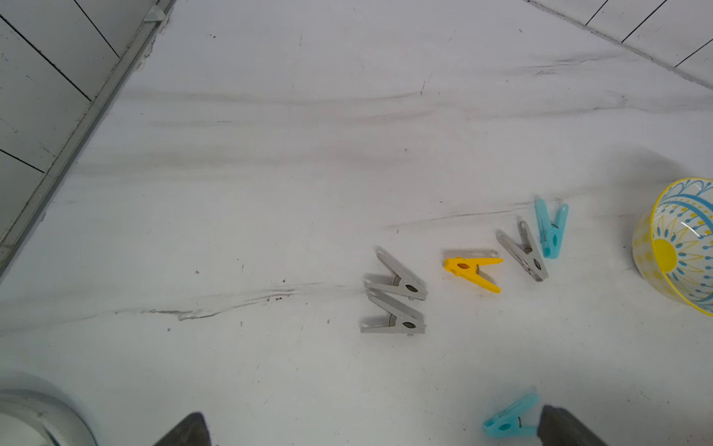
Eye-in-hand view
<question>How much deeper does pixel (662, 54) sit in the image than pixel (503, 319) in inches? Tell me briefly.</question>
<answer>4.4 inches.</answer>
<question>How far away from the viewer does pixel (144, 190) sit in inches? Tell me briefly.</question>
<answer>Approximately 11.7 inches.</answer>
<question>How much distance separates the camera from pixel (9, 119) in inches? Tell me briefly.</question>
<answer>About 11.4 inches from the camera.</answer>
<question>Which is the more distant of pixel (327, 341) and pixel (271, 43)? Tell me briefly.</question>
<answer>Pixel (271, 43), I'd say.</answer>
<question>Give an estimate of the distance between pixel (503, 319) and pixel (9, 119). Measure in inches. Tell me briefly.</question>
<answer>About 17.9 inches apart.</answer>
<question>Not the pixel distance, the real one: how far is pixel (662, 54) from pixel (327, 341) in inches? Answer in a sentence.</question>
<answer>That's roughly 20.5 inches.</answer>
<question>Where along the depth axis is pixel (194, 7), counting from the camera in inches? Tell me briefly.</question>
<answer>13.7 inches or so.</answer>
